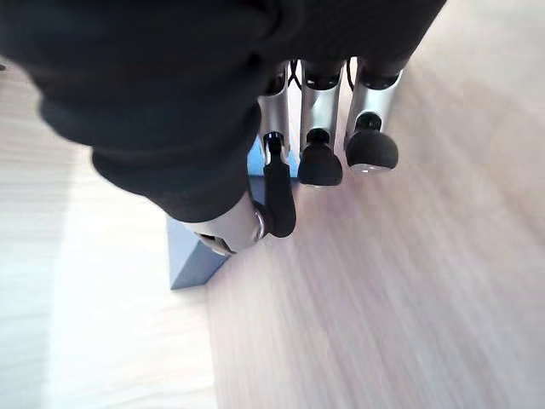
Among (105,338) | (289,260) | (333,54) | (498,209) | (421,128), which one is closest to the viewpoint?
(333,54)

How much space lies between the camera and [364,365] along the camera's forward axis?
0.161m

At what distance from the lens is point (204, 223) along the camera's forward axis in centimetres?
9.1

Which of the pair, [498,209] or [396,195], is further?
[396,195]

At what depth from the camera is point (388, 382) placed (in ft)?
0.483

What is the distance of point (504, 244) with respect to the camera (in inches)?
4.48

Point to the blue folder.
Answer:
[194, 256]

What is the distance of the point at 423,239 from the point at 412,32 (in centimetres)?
10.3

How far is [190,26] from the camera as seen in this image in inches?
1.72

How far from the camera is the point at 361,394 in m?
0.159

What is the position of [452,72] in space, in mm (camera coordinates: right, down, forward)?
(100, -75, 139)

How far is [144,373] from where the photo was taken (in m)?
0.347

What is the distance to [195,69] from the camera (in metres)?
0.050

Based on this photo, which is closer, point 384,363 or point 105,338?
point 384,363

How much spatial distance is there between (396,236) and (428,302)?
1.45 inches

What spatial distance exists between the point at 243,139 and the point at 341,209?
13.4 centimetres

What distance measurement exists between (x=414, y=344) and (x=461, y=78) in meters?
0.137

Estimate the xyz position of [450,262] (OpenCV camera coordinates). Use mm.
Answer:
(92, 21, 130)
